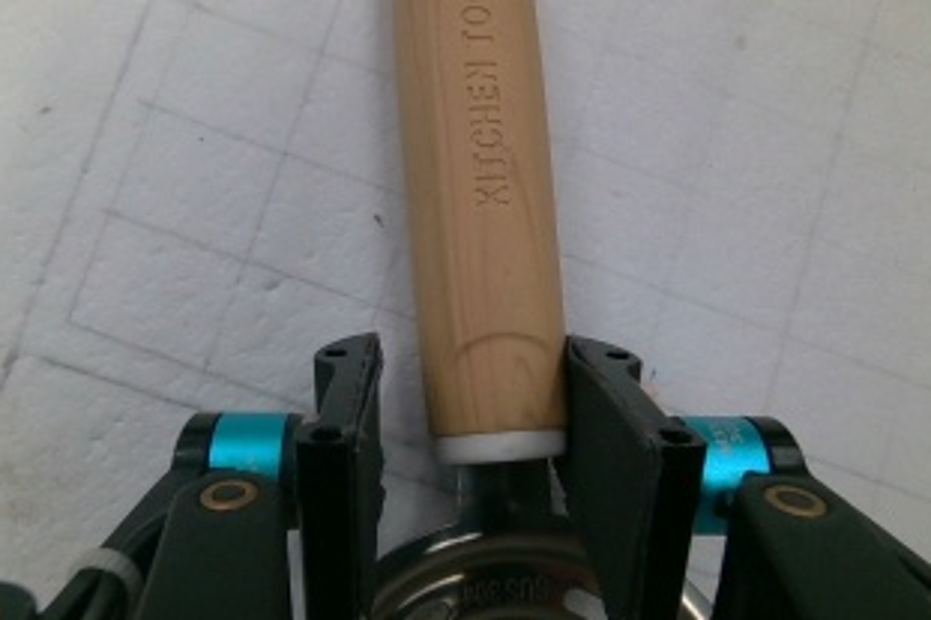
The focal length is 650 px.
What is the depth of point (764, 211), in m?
0.117
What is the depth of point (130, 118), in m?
0.109
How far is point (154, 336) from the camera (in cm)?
10.7
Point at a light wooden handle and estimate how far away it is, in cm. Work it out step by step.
Position in the image: (465, 40)
Edge pixels: (410, 234), (556, 222)
Size in pixels = √((556 − 410)² + (234 − 222)²) = 146 px
Physical size ≈ 2.2 cm
Distance = focal length × physical size ÷ size in pixels = 650 × 2.2 ÷ 146 = 9.8 cm
